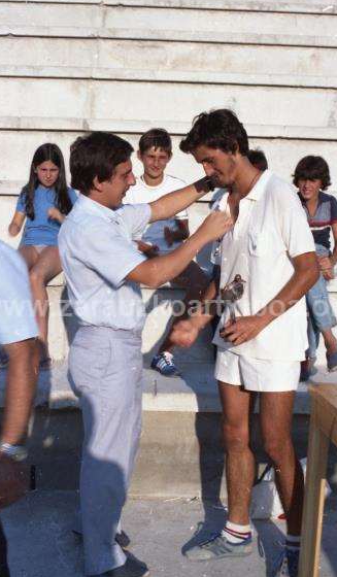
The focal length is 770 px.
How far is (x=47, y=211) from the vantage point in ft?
16.9

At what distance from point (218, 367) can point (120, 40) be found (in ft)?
16.8

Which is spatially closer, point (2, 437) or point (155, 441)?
point (2, 437)

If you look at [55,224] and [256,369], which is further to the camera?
[55,224]

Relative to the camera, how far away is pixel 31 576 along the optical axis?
3.42m

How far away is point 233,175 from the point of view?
3327mm

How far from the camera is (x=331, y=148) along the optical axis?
20.7 feet

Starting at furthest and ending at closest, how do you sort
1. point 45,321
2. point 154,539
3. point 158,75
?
point 158,75, point 45,321, point 154,539

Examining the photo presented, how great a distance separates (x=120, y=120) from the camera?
22.0 feet

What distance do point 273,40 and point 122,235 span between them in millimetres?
5134

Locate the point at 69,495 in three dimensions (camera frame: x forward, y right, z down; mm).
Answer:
(4224, -547, 1142)

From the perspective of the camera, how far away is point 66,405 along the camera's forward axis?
4117 millimetres

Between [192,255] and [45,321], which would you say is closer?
[192,255]

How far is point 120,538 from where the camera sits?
3.72 metres

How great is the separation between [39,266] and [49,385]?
0.87m

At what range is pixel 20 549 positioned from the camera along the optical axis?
366 cm

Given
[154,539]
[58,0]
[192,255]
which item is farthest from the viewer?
[58,0]

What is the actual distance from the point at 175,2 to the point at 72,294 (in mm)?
6031

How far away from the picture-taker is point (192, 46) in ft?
25.2

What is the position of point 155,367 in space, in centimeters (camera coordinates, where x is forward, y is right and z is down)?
(462, -8, 48)

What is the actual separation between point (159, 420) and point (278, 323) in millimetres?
1196

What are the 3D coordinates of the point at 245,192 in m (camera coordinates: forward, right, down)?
(3.35, 0.34, -0.42)

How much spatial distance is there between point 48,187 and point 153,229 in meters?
0.78
